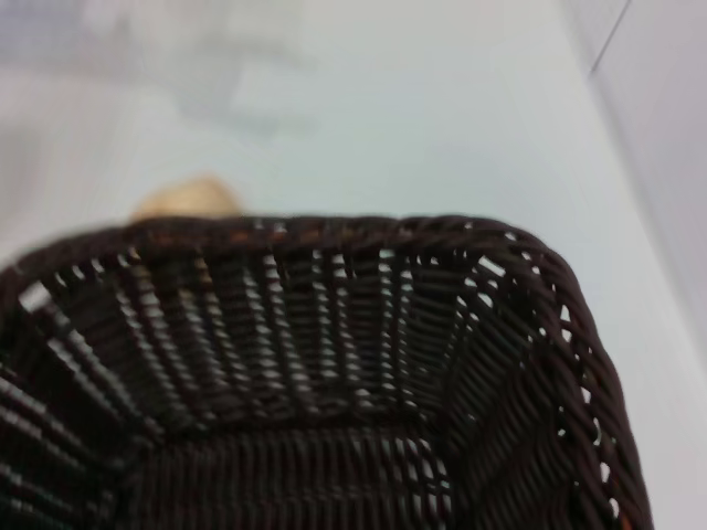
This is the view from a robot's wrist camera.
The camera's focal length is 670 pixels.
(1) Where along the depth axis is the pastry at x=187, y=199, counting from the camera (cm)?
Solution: 32.2
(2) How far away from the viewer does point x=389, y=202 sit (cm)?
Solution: 41.2
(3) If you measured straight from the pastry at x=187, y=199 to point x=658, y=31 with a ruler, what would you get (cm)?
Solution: 33.5
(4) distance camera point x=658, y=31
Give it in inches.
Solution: 17.8
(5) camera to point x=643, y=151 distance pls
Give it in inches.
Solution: 18.2
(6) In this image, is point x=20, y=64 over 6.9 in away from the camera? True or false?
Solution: true
